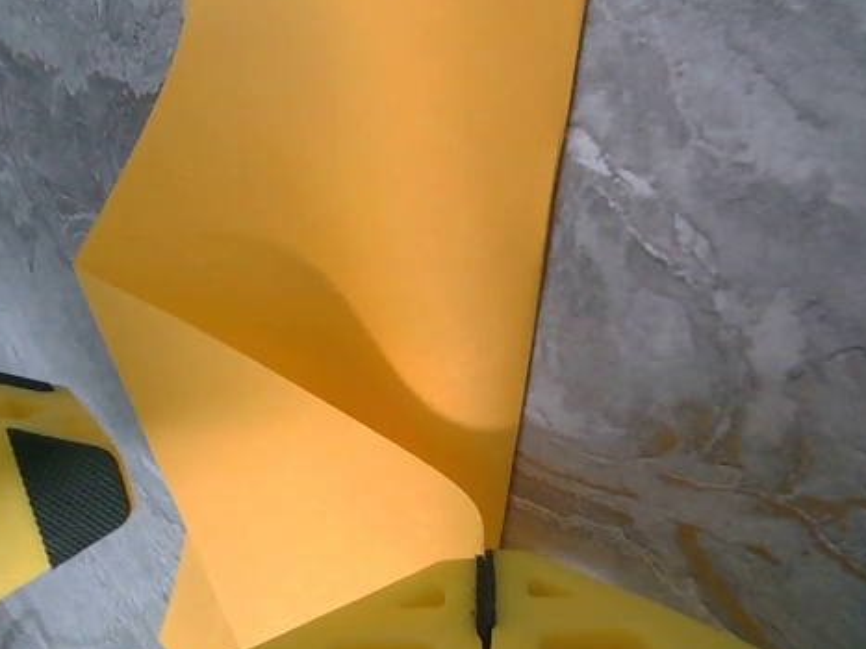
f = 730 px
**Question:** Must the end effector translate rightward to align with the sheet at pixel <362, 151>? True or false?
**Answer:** false

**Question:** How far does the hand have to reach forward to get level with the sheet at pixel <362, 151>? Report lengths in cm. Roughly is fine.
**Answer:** 4cm more.

